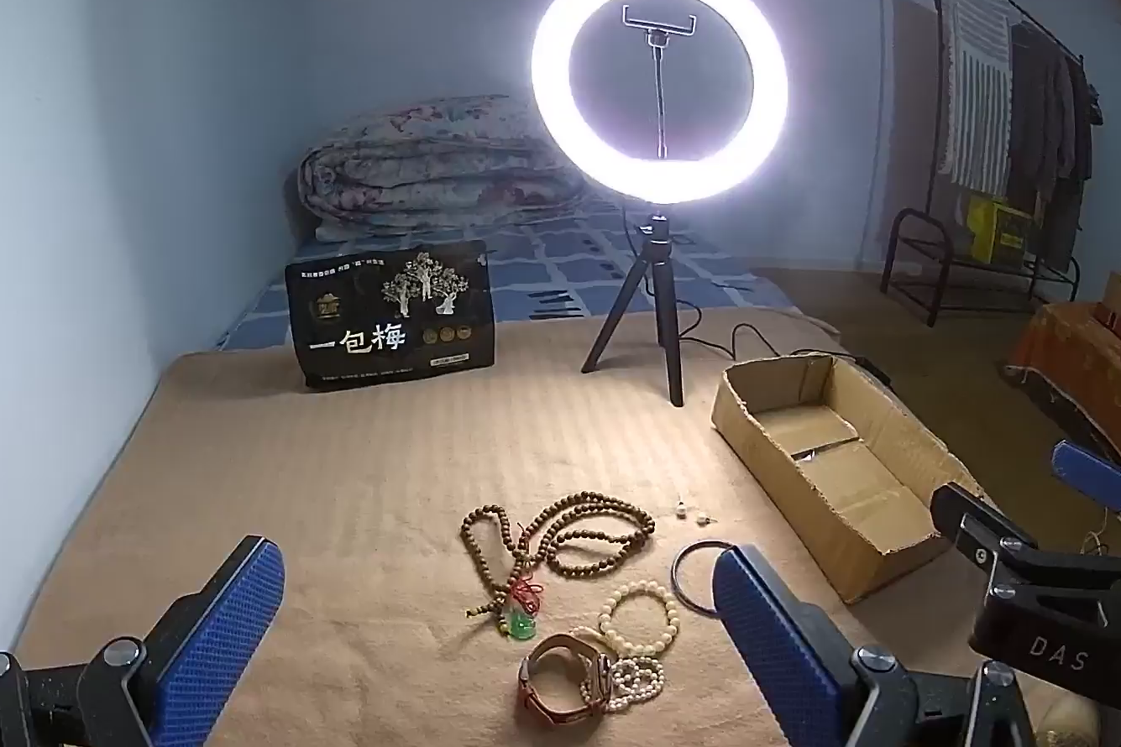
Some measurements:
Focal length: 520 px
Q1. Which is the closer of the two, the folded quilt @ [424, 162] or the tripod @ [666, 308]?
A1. The tripod

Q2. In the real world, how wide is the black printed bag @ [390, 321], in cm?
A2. 15.3 centimeters

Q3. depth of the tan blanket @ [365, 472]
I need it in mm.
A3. 475 millimeters

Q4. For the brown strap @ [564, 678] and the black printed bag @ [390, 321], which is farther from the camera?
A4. The black printed bag

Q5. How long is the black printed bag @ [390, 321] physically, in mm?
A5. 236 millimeters

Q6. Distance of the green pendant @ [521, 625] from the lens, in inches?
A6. 13.0 inches

